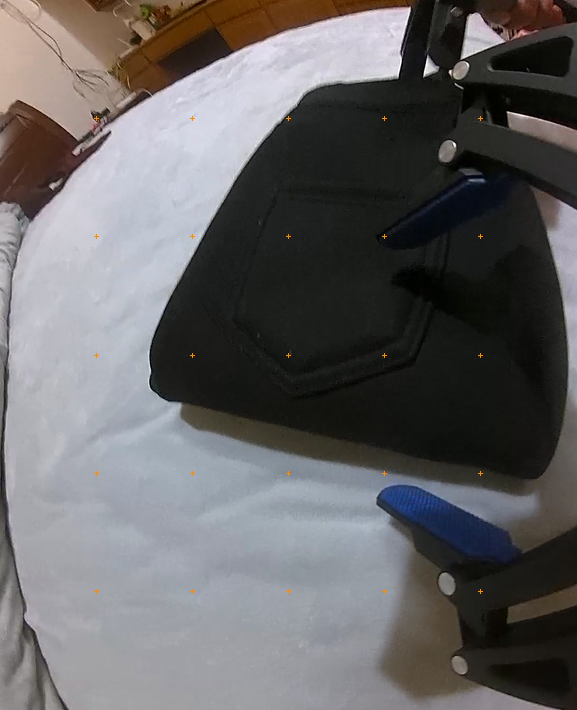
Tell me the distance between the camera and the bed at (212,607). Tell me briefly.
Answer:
Roughly 5.6 inches.
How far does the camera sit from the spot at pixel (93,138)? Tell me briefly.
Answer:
The camera is 41.2 inches from the spot at pixel (93,138).
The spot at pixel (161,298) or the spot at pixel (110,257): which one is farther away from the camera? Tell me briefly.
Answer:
The spot at pixel (110,257) is further.
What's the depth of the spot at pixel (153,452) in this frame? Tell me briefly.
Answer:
Estimated at 8.2 inches.
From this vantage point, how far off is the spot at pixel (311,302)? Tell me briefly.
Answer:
Close to 5.7 inches.
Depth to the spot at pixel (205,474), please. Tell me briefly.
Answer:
That's 7.2 inches.
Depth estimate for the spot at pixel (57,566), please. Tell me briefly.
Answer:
The depth is 8.2 inches.
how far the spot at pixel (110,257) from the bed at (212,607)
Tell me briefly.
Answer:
Roughly 16.7 inches.
